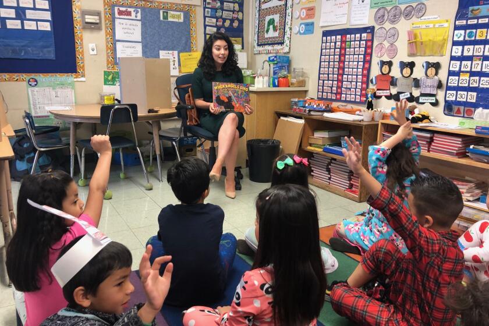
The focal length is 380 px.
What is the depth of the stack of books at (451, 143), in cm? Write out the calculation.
Edge pixels: (433, 136), (480, 140)
Real span: about 35.0 cm
Apparent span = sqrt((480 - 433)^2 + (140 - 136)^2) = 47 px
Depth = focal length * real span / apparent span = 380 * 35.0 / 47 = 283.0 cm
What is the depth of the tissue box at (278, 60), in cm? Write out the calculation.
Edge pixels: (267, 59), (290, 59)
Real span: about 26.9 cm
Apparent span = 290 - 267 = 23 px
Depth = focal length * real span / apparent span = 380 * 26.9 / 23 = 444.4 cm
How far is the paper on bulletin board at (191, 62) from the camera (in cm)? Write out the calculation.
Edge pixels: (190, 52), (190, 72)
Real span: about 27.5 cm
Apparent span = 72 - 52 = 20 px
Depth = focal length * real span / apparent span = 380 * 27.5 / 20 = 522.5 cm
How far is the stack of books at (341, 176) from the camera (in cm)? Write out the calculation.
Edge pixels: (342, 160), (342, 189)
Real span: about 27.8 cm
Apparent span = 189 - 160 = 29 px
Depth = focal length * real span / apparent span = 380 * 27.8 / 29 = 364.3 cm
